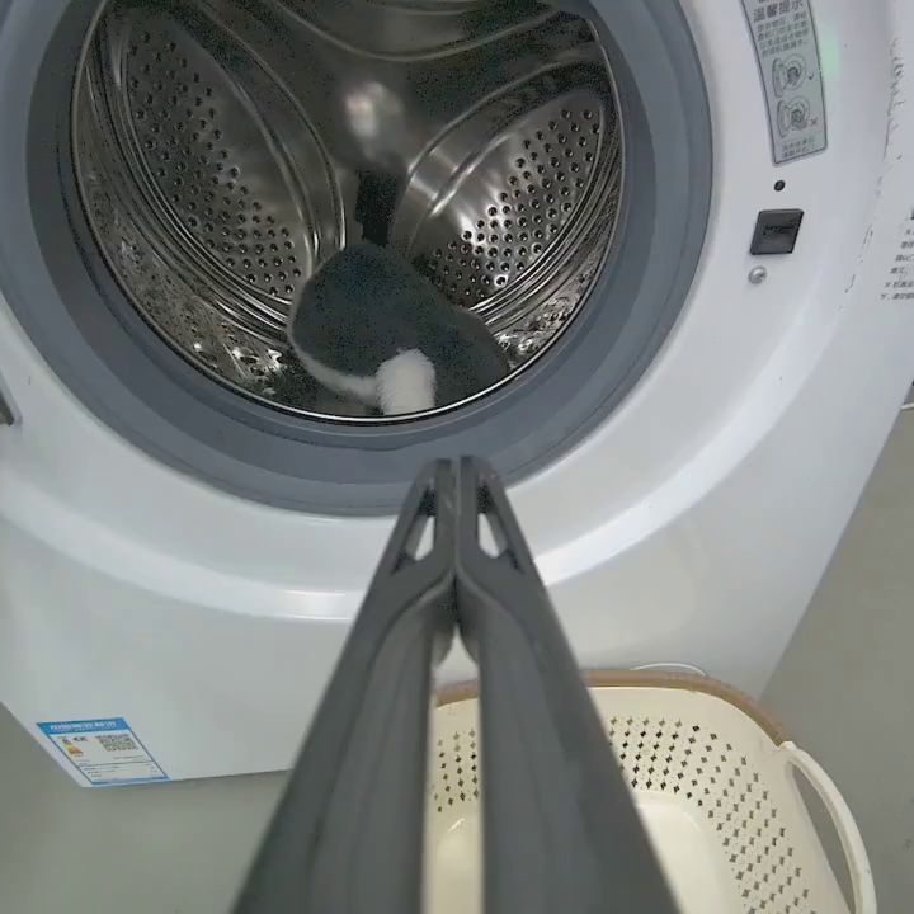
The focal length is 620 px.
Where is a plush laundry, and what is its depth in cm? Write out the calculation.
Location: (382, 335)
Endpoints: (348, 398), (438, 290)
Size in pixels = sqrt((438 - 348)^2 + (398 - 290)^2) = 141 px
True size: about 12.9 cm
Distance from the camera = focal length * true size / size in pixels = 620 * 12.9 / 141 = 56.7 cm
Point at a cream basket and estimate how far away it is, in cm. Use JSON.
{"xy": [668, 749], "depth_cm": 50.3}
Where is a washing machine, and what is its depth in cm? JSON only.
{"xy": [744, 446], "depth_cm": 36.0}
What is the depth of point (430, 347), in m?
0.552
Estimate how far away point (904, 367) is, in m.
0.334
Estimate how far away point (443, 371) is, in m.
0.546
